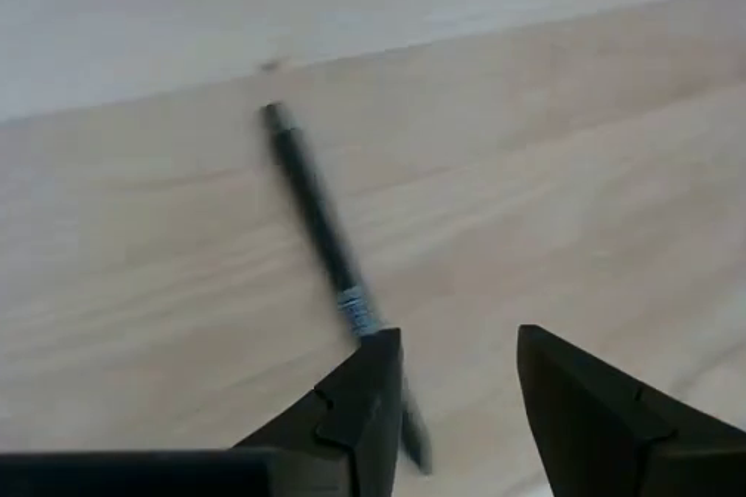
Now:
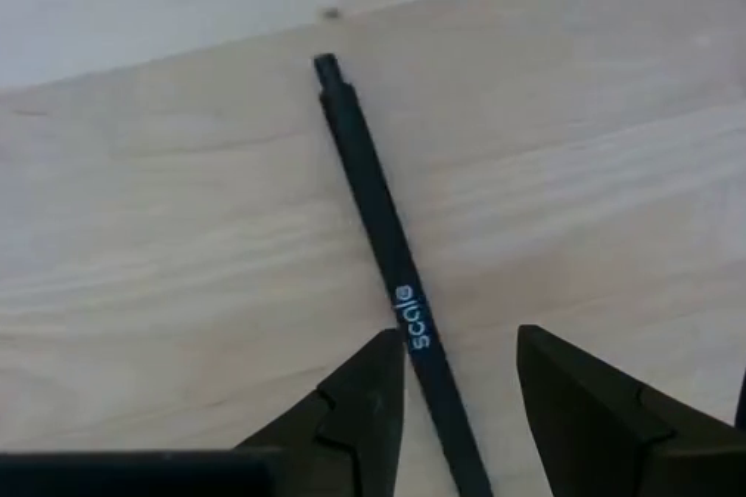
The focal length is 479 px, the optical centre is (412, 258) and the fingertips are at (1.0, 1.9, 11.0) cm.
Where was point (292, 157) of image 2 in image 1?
[242, 189]
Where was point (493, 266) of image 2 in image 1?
[410, 264]
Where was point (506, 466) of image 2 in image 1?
[433, 414]
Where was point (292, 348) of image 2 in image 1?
[244, 360]
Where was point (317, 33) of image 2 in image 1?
[258, 82]
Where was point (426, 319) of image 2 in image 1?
[372, 311]
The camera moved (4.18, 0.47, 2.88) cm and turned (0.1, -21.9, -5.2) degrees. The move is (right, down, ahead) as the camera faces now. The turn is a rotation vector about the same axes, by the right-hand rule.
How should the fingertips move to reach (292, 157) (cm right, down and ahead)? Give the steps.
Match in image 1: (242, 189)
Lens distortion: small
Corrected for the turn = (242, 189) rotated by (-0.1, 21.9, 5.2) degrees = (438, 187)
Parallax in x = 438 - 292 = 146 px
Pixels from centre = 438 - 412 = 26 px
Depth = (focal length · move right - pixels from centre · move ahead) / parallax = (479 · 4.18 - 26 · 2.88) / 146 = (2002.22 - 74.88) / 146 = 1927.34 / 146 = 13.2 cm
Right of the camera = (x - centre x) · depth / focal length = (292 - 412) · 13.2 / 479 = -3.3 cm
Down from the camera = (y - centre y) · depth / focal length = (157 - 258) · 13.2 / 479 = -2.8 cm
Offset = (right, down, depth) - fingertips = (-3.3, -2.8, 13.2) - (1.0, 1.9, 11.0) = (-4.3, -4.7, 2.2) cm
Between the fingers? no
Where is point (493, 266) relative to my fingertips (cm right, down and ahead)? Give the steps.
Match in image 1: (410, 264)
Lens distortion: small
Corrected for the turn = (410, 264) rotated by (-0.1, 21.9, 5.2) degrees = (601, 274)
Parallax in x = 601 - 493 = 108 px
Pixels from centre = 601 - 412 = 189 px
Depth = (focal length · move right - pixels from centre · move ahead) / parallax = (479 · 4.18 - 189 · 2.88) / 108 = (2002.22 - 544.32) / 108 = 1457.9 / 108 = 13.5 cm
Right of the camera = (x - centre x) · depth / focal length = (493 - 412) · 13.5 / 479 = 2.3 cm
Down from the camera = (y - centre y) · depth / focal length = (266 - 258) · 13.5 / 479 = 0.2 cm
Offset = (right, down, depth) - fingertips = (2.3, 0.2, 13.5) - (1.0, 1.9, 11.0) = (1.3, -1.7, 2.5) cm
Between the fingers? no
